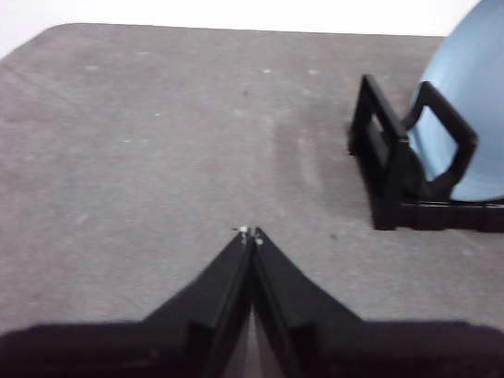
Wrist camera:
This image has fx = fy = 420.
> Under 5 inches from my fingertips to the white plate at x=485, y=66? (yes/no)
no
